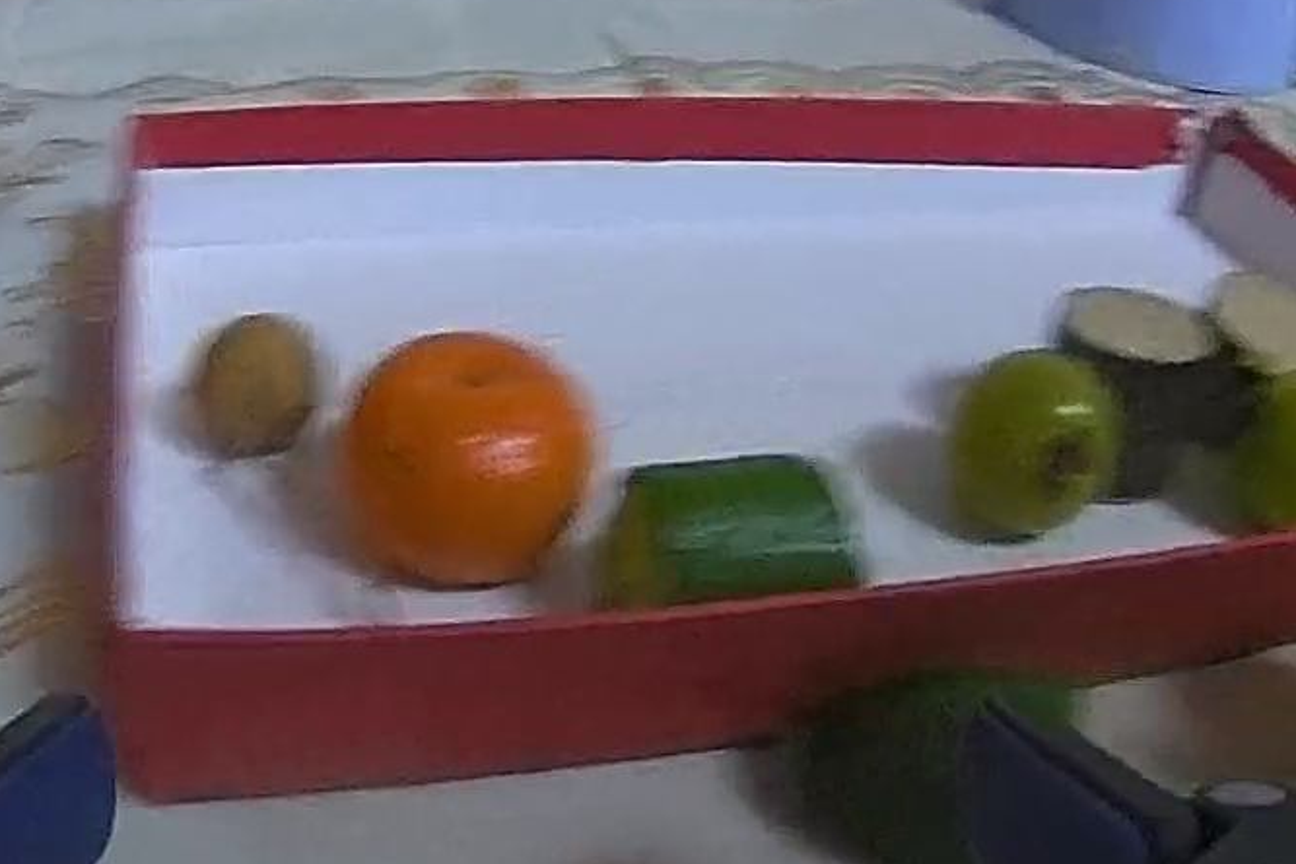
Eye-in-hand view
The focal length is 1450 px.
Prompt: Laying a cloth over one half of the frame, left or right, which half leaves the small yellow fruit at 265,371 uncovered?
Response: right

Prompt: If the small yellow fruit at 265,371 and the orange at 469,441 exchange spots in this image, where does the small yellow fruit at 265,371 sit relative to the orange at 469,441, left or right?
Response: right

